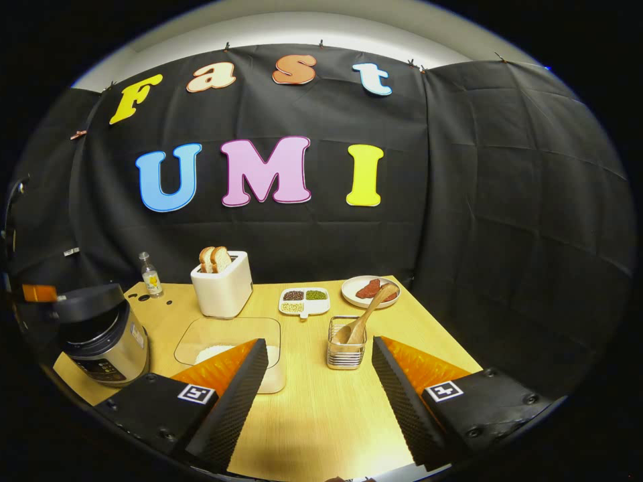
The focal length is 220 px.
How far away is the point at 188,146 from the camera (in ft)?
2.19

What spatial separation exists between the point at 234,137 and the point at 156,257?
0.66 metres

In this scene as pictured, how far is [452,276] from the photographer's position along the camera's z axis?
0.92m

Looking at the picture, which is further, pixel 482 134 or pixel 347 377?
pixel 482 134

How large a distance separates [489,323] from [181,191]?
1.51 metres

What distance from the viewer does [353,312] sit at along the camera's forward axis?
23.43 inches

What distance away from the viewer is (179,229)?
73.9 centimetres

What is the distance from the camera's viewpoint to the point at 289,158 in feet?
2.61

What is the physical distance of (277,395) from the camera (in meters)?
0.30

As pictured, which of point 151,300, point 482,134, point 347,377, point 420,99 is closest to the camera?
point 347,377

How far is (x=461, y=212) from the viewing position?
0.88 m

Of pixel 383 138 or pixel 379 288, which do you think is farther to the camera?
pixel 383 138

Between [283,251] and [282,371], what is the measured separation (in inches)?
23.88

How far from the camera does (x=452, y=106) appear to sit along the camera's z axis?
2.636 feet

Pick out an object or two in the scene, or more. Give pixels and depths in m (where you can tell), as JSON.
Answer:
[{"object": "wooden spoon", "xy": [366, 316], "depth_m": 0.391}, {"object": "small bottle", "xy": [149, 274], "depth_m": 0.590}, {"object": "white toaster", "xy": [222, 284], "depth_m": 0.522}, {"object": "wire chopstick holder", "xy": [346, 349]}]

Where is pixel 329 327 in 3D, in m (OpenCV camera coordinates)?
(0.018, 0.207, 0.423)

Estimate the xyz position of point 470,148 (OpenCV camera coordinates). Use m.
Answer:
(0.745, -0.528, 0.788)

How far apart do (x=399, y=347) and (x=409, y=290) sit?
3.707ft
